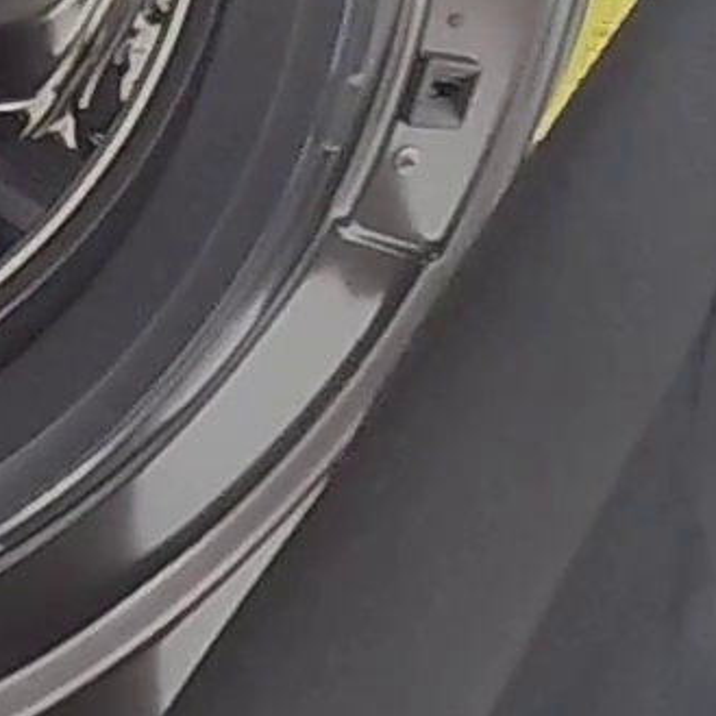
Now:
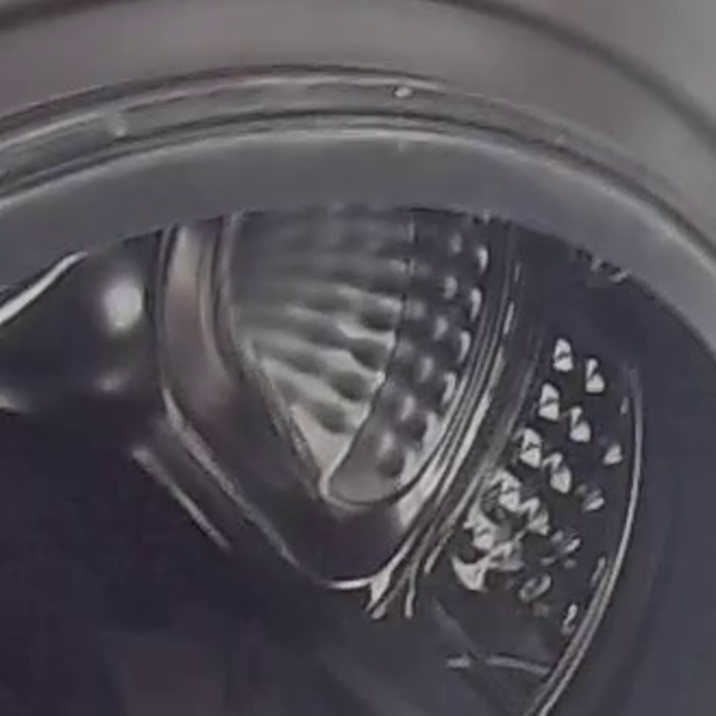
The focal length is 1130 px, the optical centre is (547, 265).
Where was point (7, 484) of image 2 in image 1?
out of view
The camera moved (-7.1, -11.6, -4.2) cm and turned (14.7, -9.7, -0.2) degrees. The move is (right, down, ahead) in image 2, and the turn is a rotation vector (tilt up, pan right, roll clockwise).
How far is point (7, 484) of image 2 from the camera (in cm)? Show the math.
Match in image 1: out of view, so can't triangulate
Depth by eye ≈ 48.4 cm
